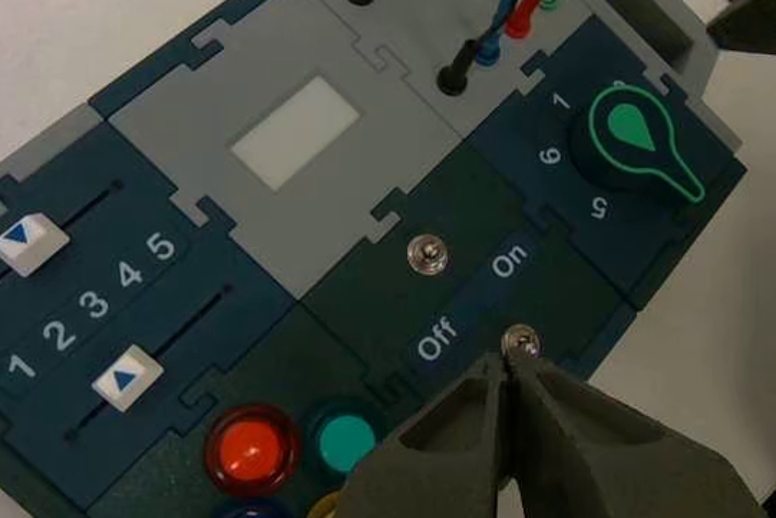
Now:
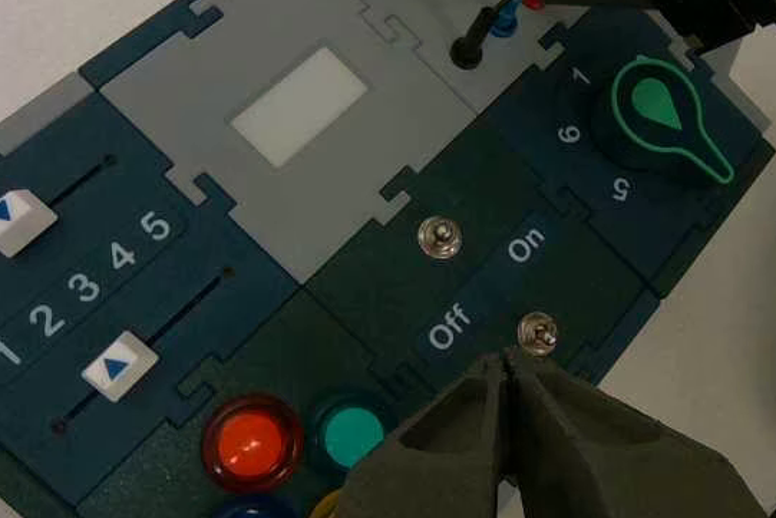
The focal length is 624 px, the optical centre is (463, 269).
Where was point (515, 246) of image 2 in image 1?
[499, 262]
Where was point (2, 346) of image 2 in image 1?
[18, 360]
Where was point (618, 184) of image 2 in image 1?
[597, 203]
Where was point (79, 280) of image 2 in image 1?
[89, 297]
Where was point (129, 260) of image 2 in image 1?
[136, 278]
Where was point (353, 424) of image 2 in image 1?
[346, 431]
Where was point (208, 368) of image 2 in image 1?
[210, 379]
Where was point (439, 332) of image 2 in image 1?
[427, 343]
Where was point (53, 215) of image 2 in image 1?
[65, 237]
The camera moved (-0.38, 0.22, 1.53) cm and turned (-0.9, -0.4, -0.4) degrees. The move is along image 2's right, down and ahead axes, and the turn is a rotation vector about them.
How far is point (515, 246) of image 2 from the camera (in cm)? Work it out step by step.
Same point in image 1: (499, 262)
Lens distortion: small
Corrected for the turn = (499, 262) rotated by (0.9, 0.4, 0.4) degrees = (503, 252)
Parallax in x = 503 - 515 = -12 px
Pixels from centre = 503 - 463 = 40 px
Depth = (focal length * move right - pixels from centre * move ahead) / parallax = (624 * (-0.38) - 40 * 1.53) / (-12) = (-237.12 - 61.2) / (-12) = -298.32 / (-12) = 24.9 cm
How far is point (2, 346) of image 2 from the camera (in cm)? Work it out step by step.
Same point in image 1: (18, 360)
Lens distortion: small
Corrected for the turn = (18, 360) rotated by (0.9, 0.4, 0.4) degrees = (25, 347)
Parallax in x = 25 - 2 = 23 px
Pixels from centre = 25 - 463 = -438 px
Depth = (focal length * move right - pixels from centre * move ahead) / parallax = (624 * (-0.38) - (-438) * 1.53) / 23 = (-237.12 - (-670.14)) / 23 = 433.02 / 23 = 18.8 cm
